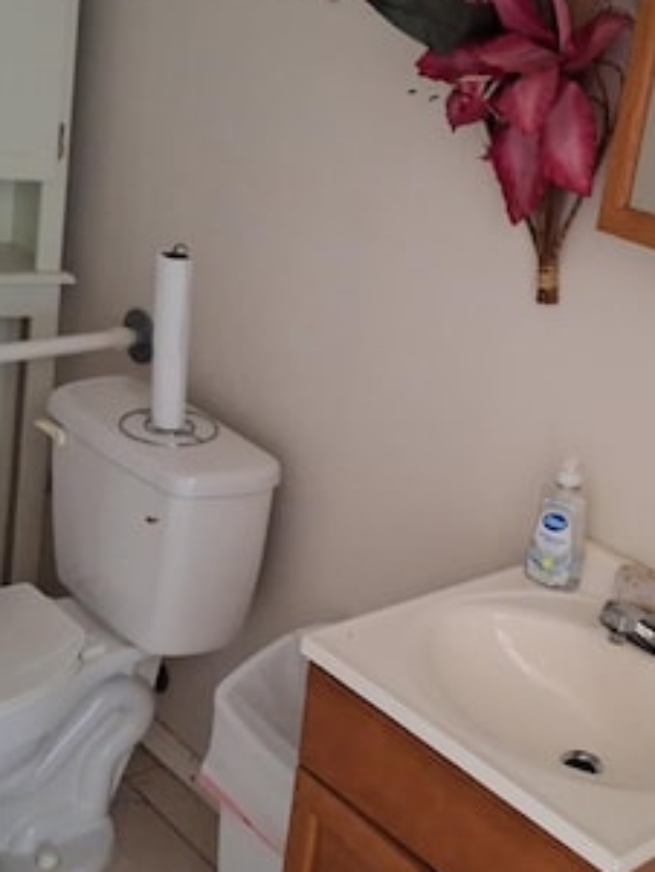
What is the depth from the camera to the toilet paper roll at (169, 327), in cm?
197.4
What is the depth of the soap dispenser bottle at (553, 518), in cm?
159.4
